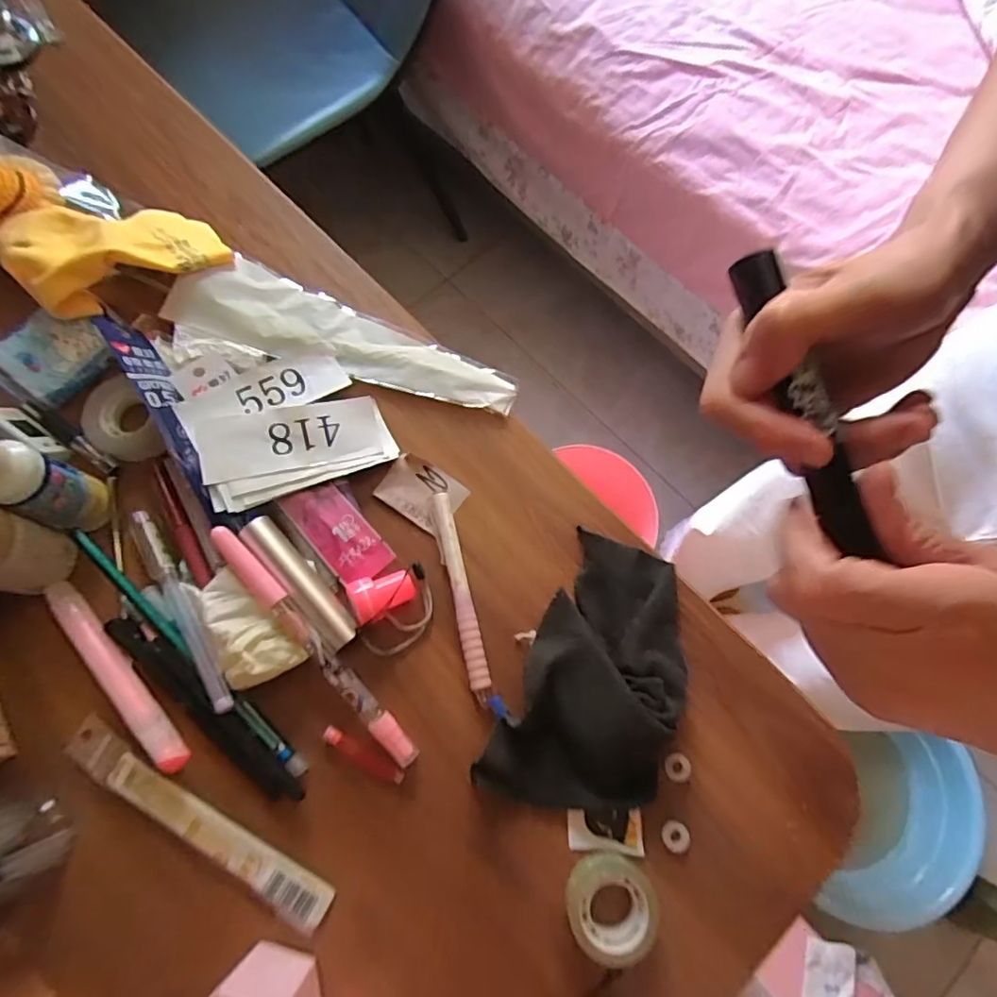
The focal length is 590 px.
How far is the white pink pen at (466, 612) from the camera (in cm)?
35.9
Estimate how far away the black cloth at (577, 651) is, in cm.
33.5
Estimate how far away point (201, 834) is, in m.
0.320
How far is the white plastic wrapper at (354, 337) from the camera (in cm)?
40.4
